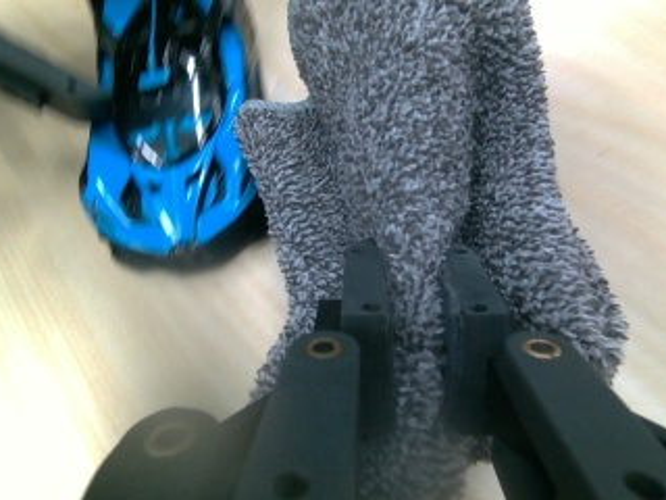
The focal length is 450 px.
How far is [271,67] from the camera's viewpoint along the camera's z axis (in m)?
0.208

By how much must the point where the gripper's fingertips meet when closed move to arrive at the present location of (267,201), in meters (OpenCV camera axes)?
(-0.036, -0.023, 0.022)

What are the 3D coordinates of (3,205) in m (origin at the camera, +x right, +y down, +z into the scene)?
(-0.139, -0.019, 0.201)

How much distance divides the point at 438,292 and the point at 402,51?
4.5 cm

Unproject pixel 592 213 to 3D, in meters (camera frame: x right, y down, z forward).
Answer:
(0.090, -0.013, 0.151)

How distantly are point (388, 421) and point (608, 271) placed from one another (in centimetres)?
10.9

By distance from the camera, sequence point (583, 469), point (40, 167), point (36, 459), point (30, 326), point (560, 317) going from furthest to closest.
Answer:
point (40, 167) → point (30, 326) → point (36, 459) → point (560, 317) → point (583, 469)

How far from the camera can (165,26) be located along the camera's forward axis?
186mm

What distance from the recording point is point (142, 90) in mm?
173

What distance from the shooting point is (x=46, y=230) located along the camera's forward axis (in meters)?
0.191

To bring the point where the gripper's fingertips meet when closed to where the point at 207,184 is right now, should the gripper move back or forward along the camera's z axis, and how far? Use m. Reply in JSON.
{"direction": "forward", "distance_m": 0.048}

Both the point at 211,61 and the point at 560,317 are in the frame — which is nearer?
the point at 560,317

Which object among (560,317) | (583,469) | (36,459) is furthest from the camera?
(36,459)

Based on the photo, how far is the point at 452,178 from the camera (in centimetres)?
8.0

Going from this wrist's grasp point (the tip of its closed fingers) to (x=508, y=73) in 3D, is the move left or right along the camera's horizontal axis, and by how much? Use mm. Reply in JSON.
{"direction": "right", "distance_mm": 18}

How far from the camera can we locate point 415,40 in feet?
0.266

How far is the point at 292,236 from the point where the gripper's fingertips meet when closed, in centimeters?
3.1

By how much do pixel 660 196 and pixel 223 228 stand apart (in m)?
0.152

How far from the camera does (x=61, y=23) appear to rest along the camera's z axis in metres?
0.251

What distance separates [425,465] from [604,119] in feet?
0.505

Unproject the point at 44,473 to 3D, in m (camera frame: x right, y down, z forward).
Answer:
(-0.091, 0.071, 0.149)

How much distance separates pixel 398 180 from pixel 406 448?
4.6 cm

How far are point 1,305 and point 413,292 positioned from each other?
17.3 centimetres

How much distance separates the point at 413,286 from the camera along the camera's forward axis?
77 mm

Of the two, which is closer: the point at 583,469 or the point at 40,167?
the point at 583,469

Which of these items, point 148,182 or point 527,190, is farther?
point 148,182

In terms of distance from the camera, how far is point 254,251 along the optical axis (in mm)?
169
